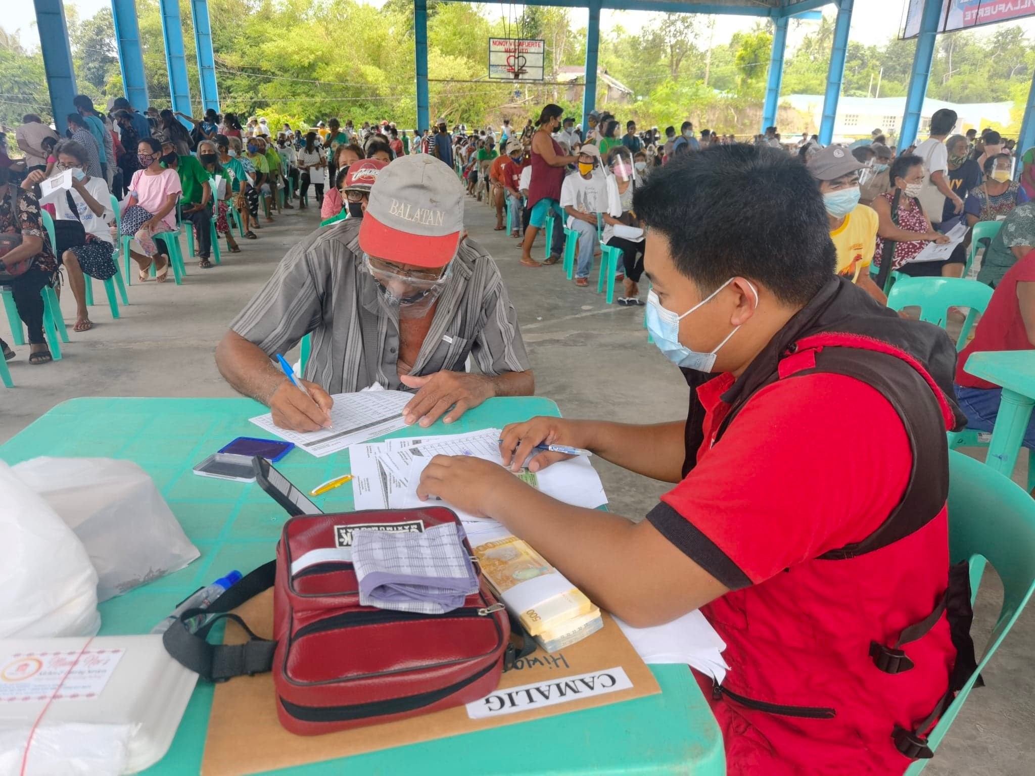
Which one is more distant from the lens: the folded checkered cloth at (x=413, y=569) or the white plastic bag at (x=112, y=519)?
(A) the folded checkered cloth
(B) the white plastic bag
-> (B)
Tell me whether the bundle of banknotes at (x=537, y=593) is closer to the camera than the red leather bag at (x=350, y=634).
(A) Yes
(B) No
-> (B)
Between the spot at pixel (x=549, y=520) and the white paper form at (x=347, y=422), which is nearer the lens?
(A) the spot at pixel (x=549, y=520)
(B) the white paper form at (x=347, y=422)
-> (A)
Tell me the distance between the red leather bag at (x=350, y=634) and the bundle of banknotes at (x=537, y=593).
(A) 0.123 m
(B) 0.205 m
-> (B)
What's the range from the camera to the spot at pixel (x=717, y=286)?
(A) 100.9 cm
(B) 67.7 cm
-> (A)
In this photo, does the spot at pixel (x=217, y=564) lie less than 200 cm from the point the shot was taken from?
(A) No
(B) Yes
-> (B)
